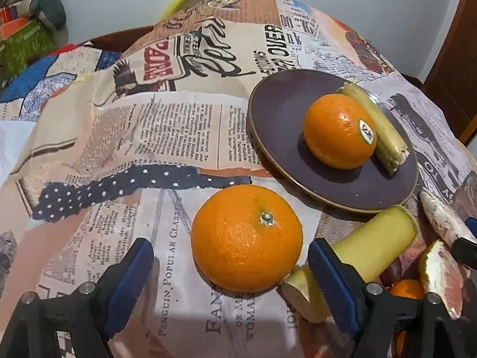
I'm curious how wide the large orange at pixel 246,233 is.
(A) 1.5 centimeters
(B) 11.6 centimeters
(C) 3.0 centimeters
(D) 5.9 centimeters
D
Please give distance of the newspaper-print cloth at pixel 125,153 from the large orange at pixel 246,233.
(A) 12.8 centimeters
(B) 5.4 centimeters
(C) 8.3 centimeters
A
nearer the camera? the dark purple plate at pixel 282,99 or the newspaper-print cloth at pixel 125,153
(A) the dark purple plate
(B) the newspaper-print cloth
B
